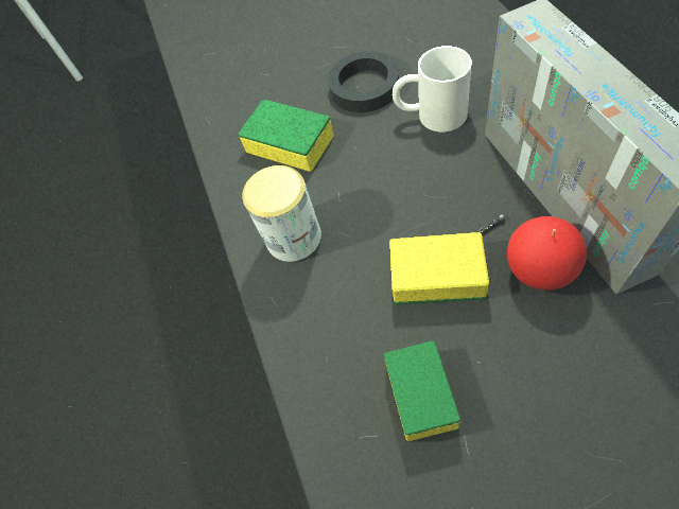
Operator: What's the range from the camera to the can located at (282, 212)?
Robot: 57.6 cm.
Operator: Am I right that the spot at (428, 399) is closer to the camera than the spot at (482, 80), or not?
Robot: Yes.
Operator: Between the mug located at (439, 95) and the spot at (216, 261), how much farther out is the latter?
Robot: 77.0 cm.
